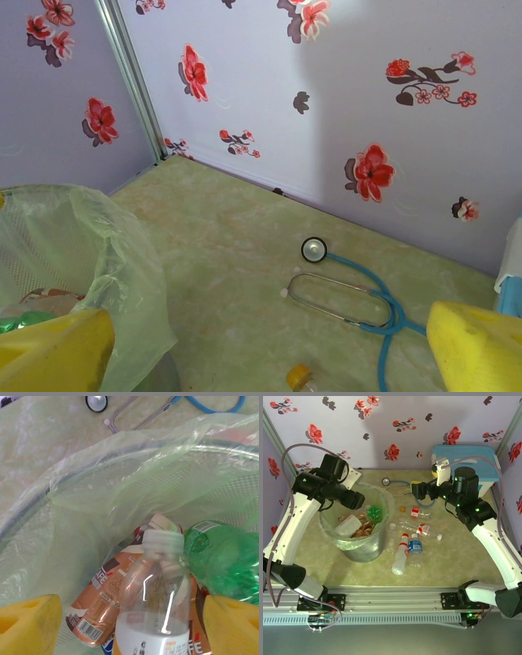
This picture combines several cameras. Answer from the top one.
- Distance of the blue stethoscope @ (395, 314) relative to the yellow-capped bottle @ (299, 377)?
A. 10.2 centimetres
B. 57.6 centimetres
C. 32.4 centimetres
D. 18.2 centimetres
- D
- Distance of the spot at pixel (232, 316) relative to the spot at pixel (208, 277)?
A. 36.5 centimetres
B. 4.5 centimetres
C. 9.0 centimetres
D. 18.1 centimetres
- C
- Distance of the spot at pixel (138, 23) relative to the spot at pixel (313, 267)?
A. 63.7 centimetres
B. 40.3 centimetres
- A
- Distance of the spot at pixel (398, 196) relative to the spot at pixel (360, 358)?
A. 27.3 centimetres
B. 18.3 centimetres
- A
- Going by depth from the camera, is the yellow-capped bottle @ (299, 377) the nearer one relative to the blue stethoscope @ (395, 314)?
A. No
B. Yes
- B
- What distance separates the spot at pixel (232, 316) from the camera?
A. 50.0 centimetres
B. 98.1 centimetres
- A
